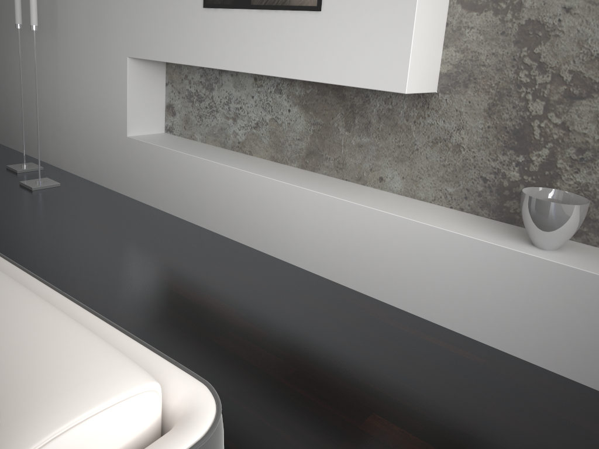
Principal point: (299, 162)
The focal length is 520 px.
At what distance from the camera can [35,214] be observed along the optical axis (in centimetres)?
284

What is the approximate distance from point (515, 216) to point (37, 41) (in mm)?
3445

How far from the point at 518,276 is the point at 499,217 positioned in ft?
1.14

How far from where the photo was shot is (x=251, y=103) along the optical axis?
2880 mm

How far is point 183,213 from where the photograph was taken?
9.63ft

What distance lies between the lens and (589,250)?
1.84 meters

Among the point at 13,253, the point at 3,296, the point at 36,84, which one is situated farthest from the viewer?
the point at 36,84

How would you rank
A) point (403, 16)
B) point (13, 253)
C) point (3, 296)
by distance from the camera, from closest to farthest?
1. point (3, 296)
2. point (403, 16)
3. point (13, 253)

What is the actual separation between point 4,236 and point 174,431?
7.96 ft

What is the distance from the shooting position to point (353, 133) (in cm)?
248

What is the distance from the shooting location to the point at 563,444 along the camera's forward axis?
1430 mm

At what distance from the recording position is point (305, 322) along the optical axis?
6.41ft

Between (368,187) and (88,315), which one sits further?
(368,187)

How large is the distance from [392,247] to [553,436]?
0.84 m

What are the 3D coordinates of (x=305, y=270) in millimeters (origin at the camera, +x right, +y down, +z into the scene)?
(26, 504, 2398)

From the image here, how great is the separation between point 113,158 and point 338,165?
159 cm

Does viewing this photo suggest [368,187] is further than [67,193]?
No

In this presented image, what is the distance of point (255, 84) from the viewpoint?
284cm

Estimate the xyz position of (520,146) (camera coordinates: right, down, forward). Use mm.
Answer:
(862, -63, 2006)

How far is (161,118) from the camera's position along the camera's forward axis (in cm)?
337

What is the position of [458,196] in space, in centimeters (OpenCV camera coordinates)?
(68, 14, 219)

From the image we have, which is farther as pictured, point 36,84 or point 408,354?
point 36,84

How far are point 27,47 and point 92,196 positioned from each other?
147 cm
